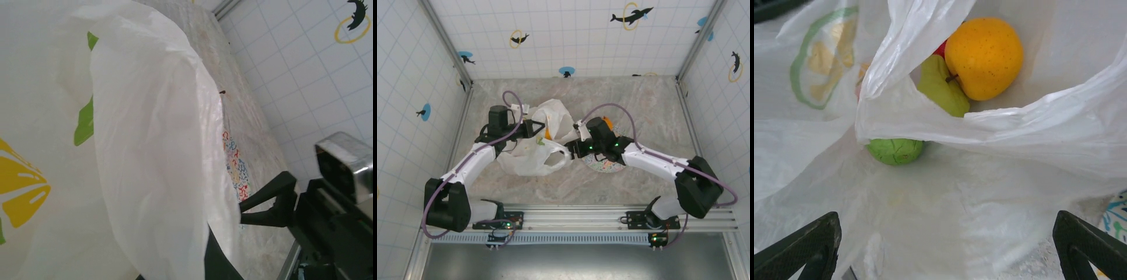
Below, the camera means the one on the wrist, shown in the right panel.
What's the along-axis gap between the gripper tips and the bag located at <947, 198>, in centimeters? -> 13.0 centimeters
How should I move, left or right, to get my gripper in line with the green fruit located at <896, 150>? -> left
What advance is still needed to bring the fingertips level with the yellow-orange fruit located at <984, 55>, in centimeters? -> 16.4 centimeters
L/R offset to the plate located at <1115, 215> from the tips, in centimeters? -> right 12.4 centimeters
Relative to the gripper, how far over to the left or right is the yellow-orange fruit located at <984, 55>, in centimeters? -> right 3.6 centimeters
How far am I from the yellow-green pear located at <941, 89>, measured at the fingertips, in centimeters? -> 16.9 centimeters
